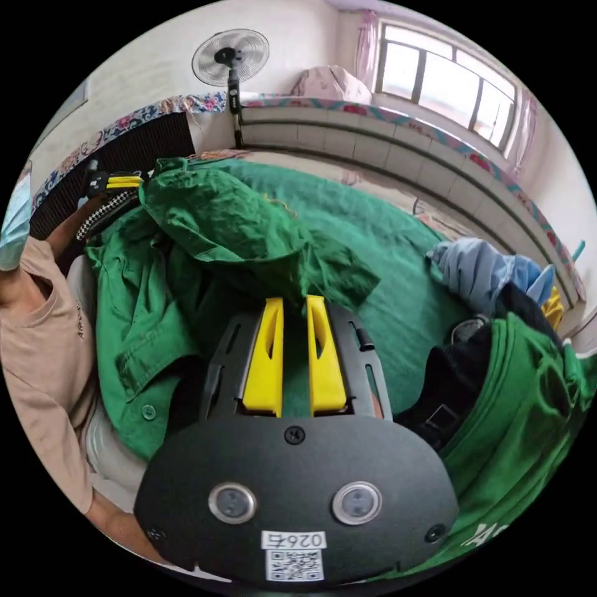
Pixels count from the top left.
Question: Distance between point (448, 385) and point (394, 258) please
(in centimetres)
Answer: It comes to 32.4 cm.

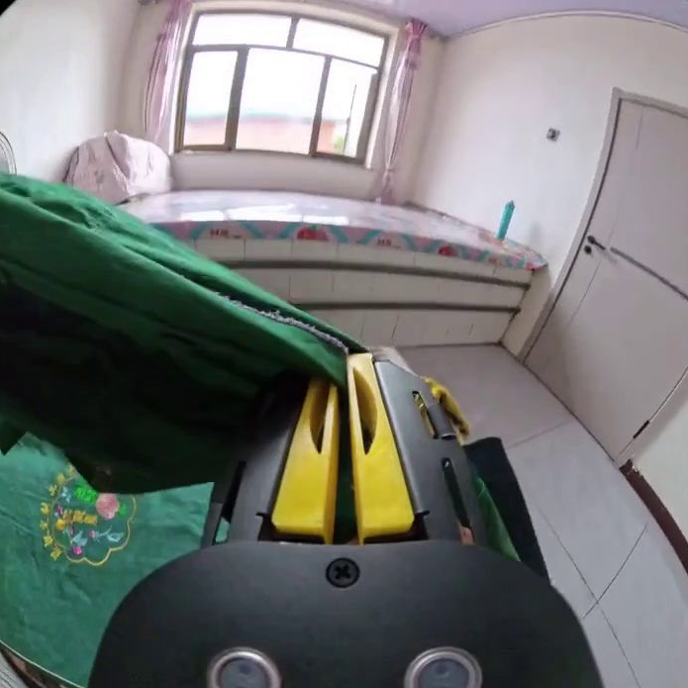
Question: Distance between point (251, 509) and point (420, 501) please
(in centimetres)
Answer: It comes to 4.2 cm.

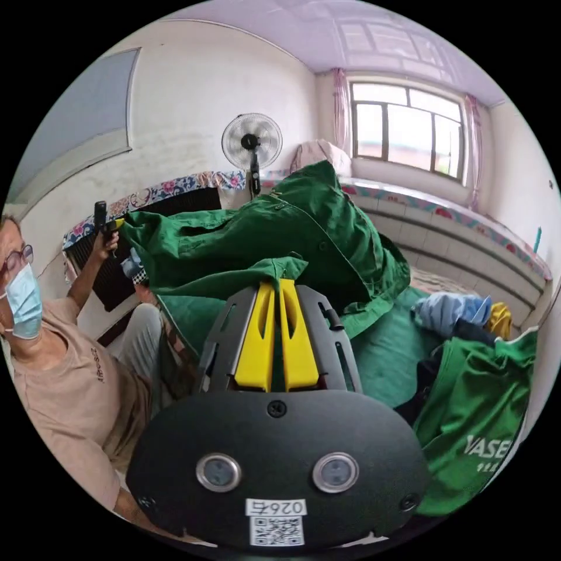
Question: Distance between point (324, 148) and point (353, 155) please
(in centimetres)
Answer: It comes to 124.4 cm.

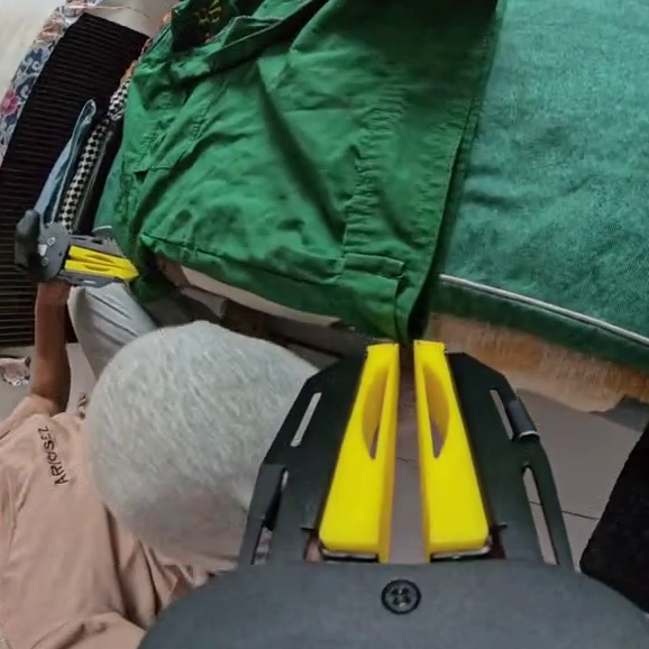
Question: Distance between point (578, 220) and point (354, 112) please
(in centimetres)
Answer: It comes to 18.9 cm.

